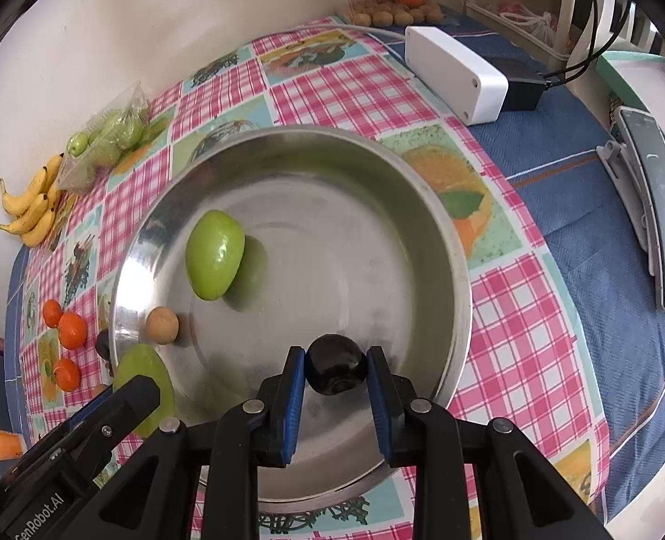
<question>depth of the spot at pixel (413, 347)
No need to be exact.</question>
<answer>about 0.14 m</answer>
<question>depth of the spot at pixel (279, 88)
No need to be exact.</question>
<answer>about 0.24 m</answer>
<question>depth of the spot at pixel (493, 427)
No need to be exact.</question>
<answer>about 0.06 m</answer>
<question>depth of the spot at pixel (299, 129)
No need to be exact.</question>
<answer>about 0.17 m</answer>
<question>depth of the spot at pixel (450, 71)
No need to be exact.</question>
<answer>about 0.16 m</answer>
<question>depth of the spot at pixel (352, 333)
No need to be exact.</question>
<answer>about 0.15 m</answer>
